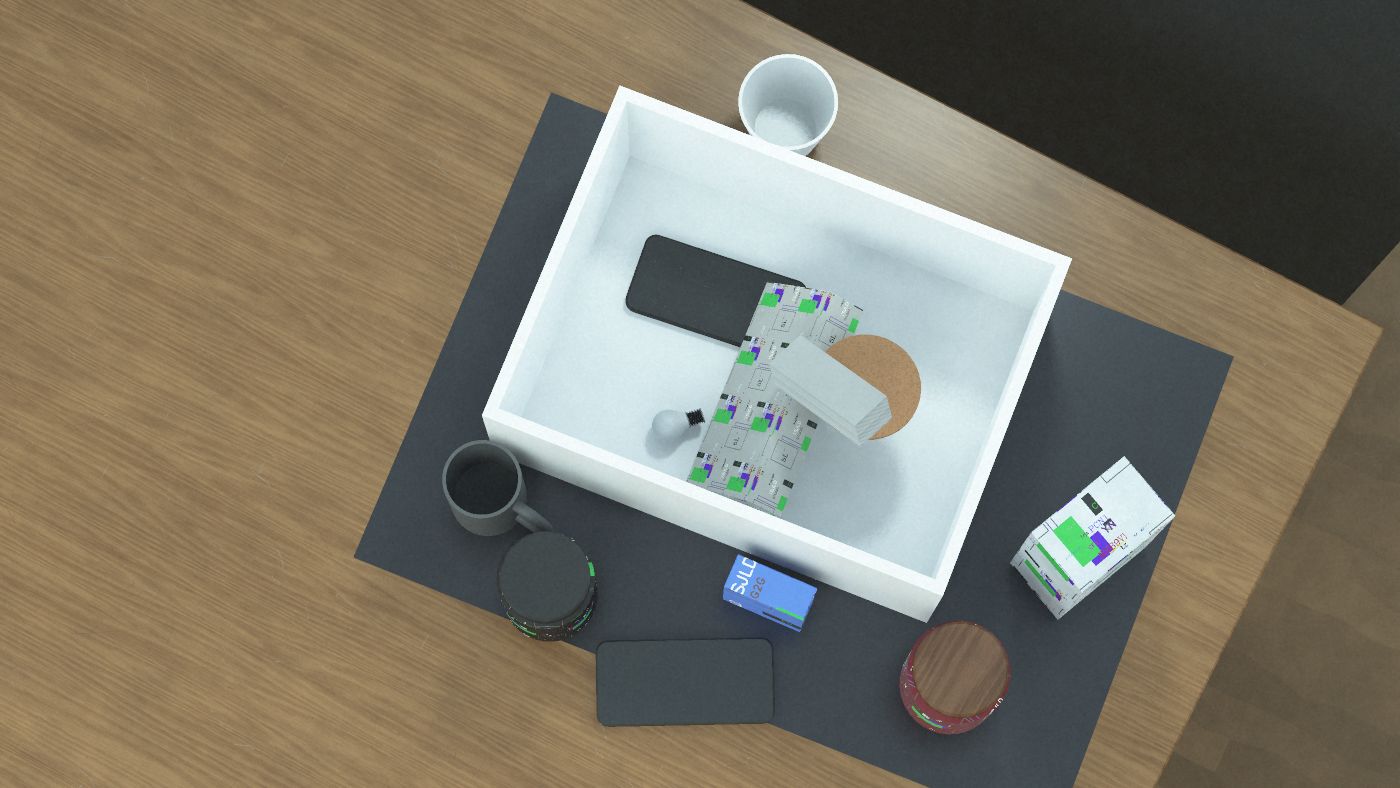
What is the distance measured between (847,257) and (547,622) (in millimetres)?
434

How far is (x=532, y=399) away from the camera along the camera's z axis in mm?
2742

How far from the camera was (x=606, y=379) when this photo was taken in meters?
2.746

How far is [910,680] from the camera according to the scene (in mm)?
2594

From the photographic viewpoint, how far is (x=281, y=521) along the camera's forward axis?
272.3 centimetres

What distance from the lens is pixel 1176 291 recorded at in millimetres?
2768

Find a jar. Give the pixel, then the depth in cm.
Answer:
[547, 586], 259.7 cm

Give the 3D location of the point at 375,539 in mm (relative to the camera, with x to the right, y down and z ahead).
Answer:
(-279, 125, 2720)

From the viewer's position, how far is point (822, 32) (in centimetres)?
346.3

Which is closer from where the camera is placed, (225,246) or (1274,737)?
(225,246)

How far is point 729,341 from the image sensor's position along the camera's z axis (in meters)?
2.746

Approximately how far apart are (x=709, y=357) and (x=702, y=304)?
0.046 m

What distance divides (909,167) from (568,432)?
382 mm

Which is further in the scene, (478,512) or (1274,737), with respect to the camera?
(1274,737)

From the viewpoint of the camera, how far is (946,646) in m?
2.581

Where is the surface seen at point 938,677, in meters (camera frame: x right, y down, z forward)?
(0.194, 0.231, 2.576)

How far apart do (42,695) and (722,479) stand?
60.7cm

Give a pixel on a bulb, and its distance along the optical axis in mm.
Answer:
(674, 424), 2710 mm
